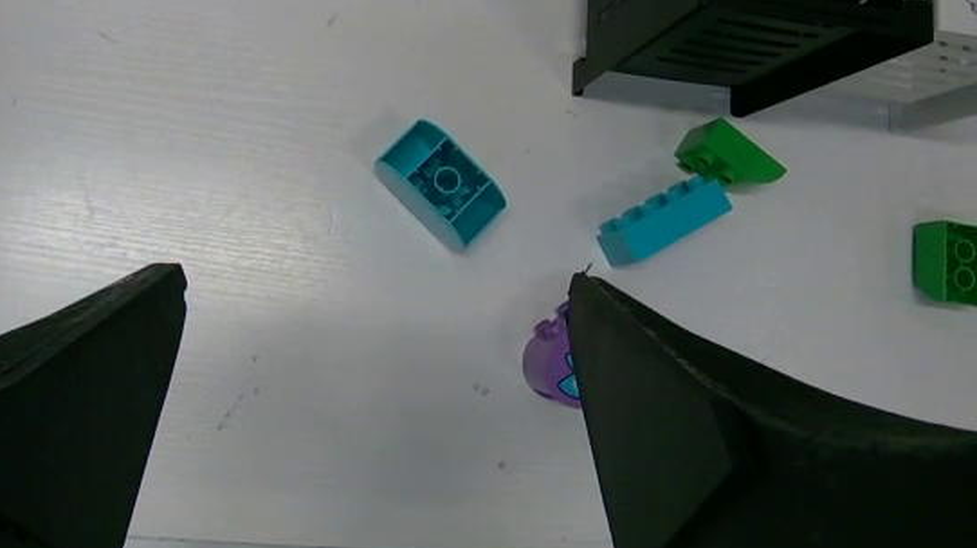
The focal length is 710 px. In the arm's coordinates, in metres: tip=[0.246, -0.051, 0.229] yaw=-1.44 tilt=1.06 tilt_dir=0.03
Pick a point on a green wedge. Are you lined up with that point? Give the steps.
Green wedge: pixel (730, 152)
Where the gripper would land, going straight down: (315, 310)
Offset right in the picture ≈ 0.217 m
Offset up in the picture ≈ 0.084 m
Picture right, in the arm's axes = (cos(yaw), sin(yaw)) = (cos(-1.44), sin(-1.44)) = (0.130, -0.991)
Picture up, in the arm's axes = (-sin(yaw), cos(yaw)) = (0.991, 0.130)
Move = offset right × picture right + offset up × picture up = 0.217 × (0.130, -0.991) + 0.084 × (0.991, 0.130) = (0.111, -0.204) m
Target = tip + move = (0.246, -0.051) + (0.111, -0.204) = (0.357, -0.255) m
Length of the move = √(0.111² + (-0.204)²) = 0.232 m
Lined up (within 0.02 m)? 0.232 ≥ 0.02, so no
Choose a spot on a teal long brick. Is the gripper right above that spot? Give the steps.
Teal long brick: pixel (664, 220)
Where the gripper would land, going straight down: (315, 310)
Offset right in the picture ≈ 0.177 m
Offset up in the picture ≈ 0.046 m
Picture right, in the arm's axes = (cos(yaw), sin(yaw)) = (cos(-1.44), sin(-1.44)) = (0.130, -0.991)
Picture up, in the arm's axes = (-sin(yaw), cos(yaw)) = (0.991, 0.130)
Move = offset right × picture right + offset up × picture up = 0.177 × (0.130, -0.991) + 0.046 × (0.991, 0.130) = (0.069, -0.169) m
Target = tip + move = (0.246, -0.051) + (0.069, -0.169) = (0.315, -0.220) m
Length of the move = √(0.069² + (-0.169)²) = 0.183 m
Lined up (within 0.02 m)? 0.183 ≥ 0.02, so no
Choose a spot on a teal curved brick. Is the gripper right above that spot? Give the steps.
Teal curved brick: pixel (442, 182)
Where the gripper would land, going straight down: (315, 310)
Offset right in the picture ≈ 0.060 m
Offset up in the picture ≈ 0.063 m
Picture right, in the arm's axes = (cos(yaw), sin(yaw)) = (cos(-1.44), sin(-1.44)) = (0.130, -0.991)
Picture up, in the arm's axes = (-sin(yaw), cos(yaw)) = (0.991, 0.130)
Move = offset right × picture right + offset up × picture up = 0.060 × (0.130, -0.991) + 0.063 × (0.991, 0.130) = (0.070, -0.051) m
Target = tip + move = (0.246, -0.051) + (0.070, -0.051) = (0.316, -0.102) m
Length of the move = √(0.070² + (-0.051)²) = 0.087 m
Lined up (within 0.02 m)? 0.087 ≥ 0.02, so no
